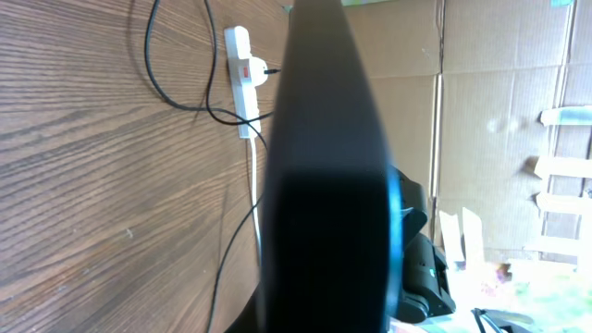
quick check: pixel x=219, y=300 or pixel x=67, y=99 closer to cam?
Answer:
pixel x=67, y=99
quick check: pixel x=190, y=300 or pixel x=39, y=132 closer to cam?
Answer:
pixel x=39, y=132
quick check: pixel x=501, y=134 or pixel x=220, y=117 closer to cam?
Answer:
pixel x=220, y=117
